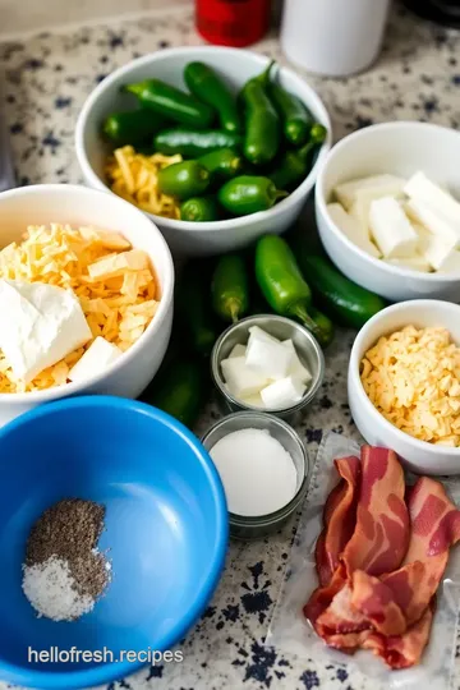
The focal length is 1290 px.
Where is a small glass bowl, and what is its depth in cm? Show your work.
Pixel: (289, 445)
Edge pixels: (256, 412), (271, 532)
Span in pixels = √((271 - 256)² + (532 - 412)²) = 121 px
Physical span ≈ 6.8 cm
Depth = focal length × physical span / span in pixels = 1290 × 6.8 / 121 = 72.5 cm
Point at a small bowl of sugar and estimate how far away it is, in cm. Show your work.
Pixel: (258, 470)
Edge pixels: (247, 412), (271, 532)
Span in pixels = √((271 - 247)² + (532 - 412)²) = 122 px
Physical span ≈ 6.8 cm
Depth = focal length × physical span / span in pixels = 1290 × 6.8 / 122 = 71.9 cm
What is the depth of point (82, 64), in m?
0.905
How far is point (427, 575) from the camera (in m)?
0.680
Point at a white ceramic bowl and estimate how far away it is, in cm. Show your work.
Pixel: (173, 74)
Edge pixels: (109, 77), (295, 215)
Span in pixels = √((295 - 109)² + (215 - 77)²) = 232 px
Physical span ≈ 14.5 cm
Depth = focal length × physical span / span in pixels = 1290 × 14.5 / 232 = 80.6 cm
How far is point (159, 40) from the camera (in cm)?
91.8
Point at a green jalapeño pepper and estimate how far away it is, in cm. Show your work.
Pixel: (285, 283)
Edge pixels: (261, 238), (322, 344)
Span in pixels = √((322 - 261)² + (344 - 238)²) = 122 px
Physical span ≈ 7.2 cm
Depth = focal length × physical span / span in pixels = 1290 × 7.2 / 122 = 76.1 cm
